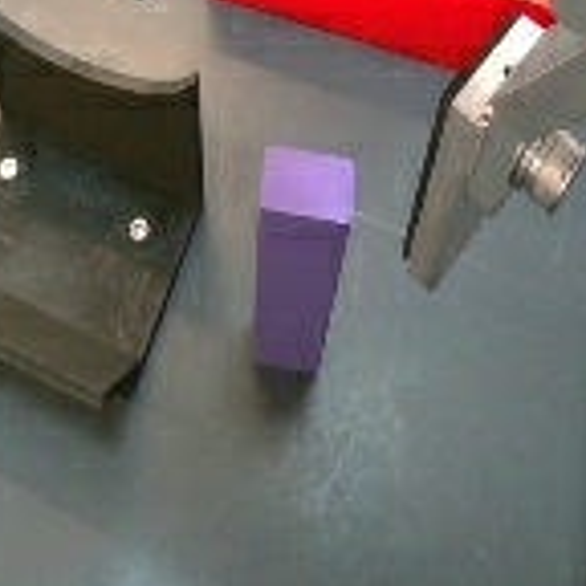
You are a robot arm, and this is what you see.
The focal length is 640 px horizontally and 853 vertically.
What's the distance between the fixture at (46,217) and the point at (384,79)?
The estimated distance from the point at (384,79) to the fixture at (46,217) is 201 millimetres.
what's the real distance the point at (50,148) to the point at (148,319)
Measured in 3D, the distance from the point at (50,148) to the point at (148,319) is 95 millimetres.
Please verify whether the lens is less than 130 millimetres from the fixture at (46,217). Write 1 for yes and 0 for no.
0
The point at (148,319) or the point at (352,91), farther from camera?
Given the point at (148,319) and the point at (352,91), the farther one from the lens is the point at (352,91).
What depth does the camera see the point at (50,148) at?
In camera coordinates, the point at (50,148) has a depth of 330 millimetres.
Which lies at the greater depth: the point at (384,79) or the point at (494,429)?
Comparing the point at (384,79) with the point at (494,429), the object at greater depth is the point at (384,79).
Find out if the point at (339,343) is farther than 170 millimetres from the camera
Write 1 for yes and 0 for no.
1
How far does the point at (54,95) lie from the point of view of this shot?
Seen from the camera, the point at (54,95) lies at a depth of 305 millimetres.
